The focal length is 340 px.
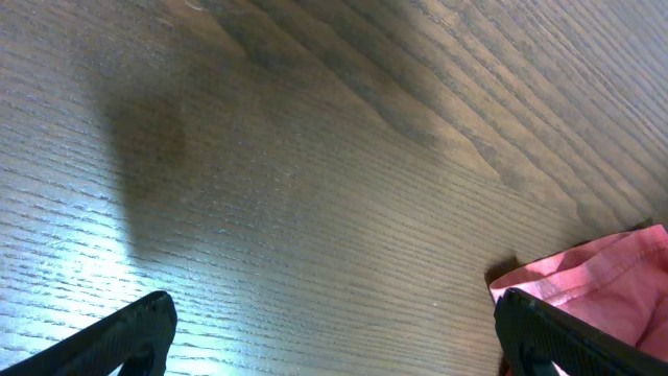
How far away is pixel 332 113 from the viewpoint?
0.162 m

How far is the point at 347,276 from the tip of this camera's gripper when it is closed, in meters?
0.085

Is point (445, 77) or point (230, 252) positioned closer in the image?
point (230, 252)

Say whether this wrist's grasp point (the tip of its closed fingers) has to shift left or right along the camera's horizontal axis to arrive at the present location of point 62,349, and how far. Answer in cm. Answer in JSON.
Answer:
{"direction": "left", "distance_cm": 5.0}

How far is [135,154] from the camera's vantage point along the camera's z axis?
13.4 cm

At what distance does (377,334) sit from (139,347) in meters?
0.141

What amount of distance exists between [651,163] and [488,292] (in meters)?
0.184

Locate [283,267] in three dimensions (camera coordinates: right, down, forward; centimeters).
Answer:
(-2.6, 3.9, 16.4)

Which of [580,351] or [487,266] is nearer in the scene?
[580,351]

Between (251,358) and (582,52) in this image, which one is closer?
(251,358)

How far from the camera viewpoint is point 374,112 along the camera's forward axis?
170 mm

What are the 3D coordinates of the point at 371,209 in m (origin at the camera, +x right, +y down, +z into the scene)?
(0.018, 0.011, 0.178)

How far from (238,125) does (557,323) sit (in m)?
0.130

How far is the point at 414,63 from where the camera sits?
17.4 cm

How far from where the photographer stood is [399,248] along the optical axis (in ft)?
0.619

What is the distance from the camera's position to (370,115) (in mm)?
170

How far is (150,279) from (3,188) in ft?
0.197

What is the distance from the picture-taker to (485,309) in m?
0.223

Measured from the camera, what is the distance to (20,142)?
120 millimetres

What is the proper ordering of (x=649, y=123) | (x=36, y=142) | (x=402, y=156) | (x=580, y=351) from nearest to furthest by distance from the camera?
(x=580, y=351) < (x=36, y=142) < (x=402, y=156) < (x=649, y=123)

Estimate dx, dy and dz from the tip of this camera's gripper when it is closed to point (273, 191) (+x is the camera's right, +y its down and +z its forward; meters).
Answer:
(-0.028, -0.032, 0.062)

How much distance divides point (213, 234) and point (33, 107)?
0.079 metres

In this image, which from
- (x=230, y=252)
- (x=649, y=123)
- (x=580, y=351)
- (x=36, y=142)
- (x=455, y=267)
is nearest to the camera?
(x=580, y=351)

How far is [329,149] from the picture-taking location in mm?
164

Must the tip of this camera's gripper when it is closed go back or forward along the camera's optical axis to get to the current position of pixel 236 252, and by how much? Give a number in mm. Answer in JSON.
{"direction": "forward", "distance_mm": 59}

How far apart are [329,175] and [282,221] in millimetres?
32

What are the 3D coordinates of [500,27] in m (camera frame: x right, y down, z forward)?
(0.093, -0.092, 0.192)
